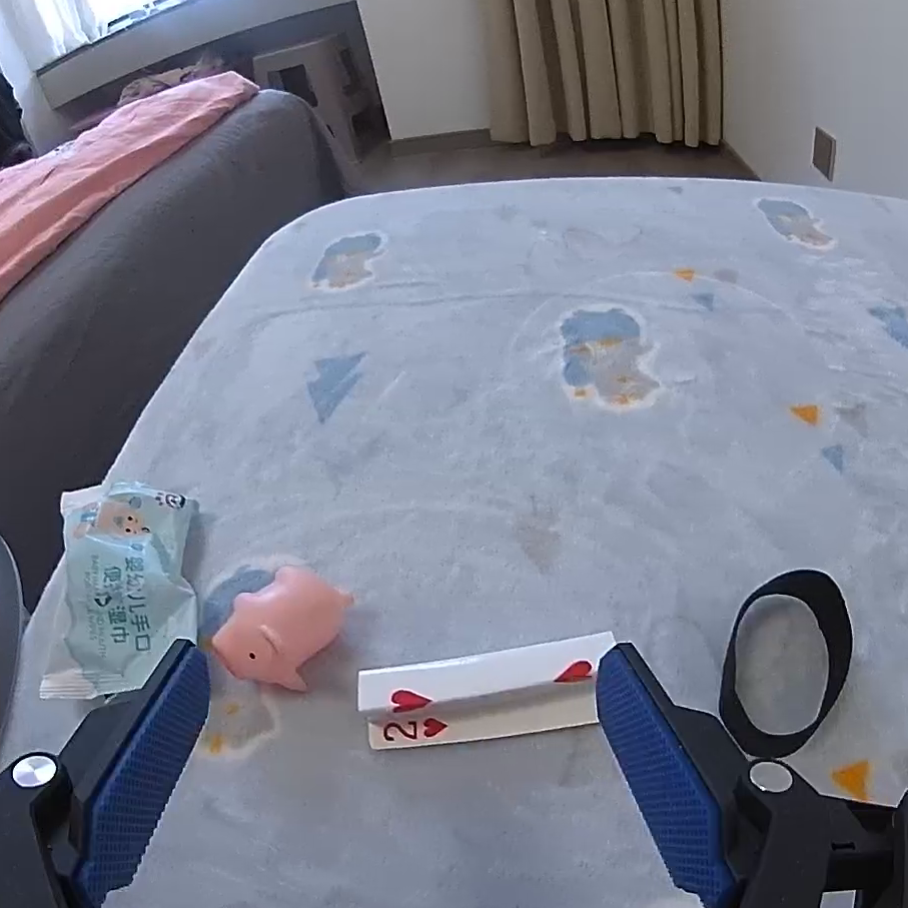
**Question:** To widen the gap between the wet-wipe packet seen at [128, 598] and the playing card seen at [462, 684] by moving only the wet-wipe packet seen at [128, 598], should it be shoved right or left in the image?
1) right 2) left
**Answer:** 2

**Question:** Relative to the wet-wipe packet seen at [128, 598], is the camera's pointing error a rightward one?
1) no 2) yes
**Answer:** 2

**Question:** If a bug swapped left and right in a detector, which object would it wrongly call the right one, the pink toy pig or the playing card seen at [462, 684]?
1) the pink toy pig 2) the playing card
**Answer:** 1

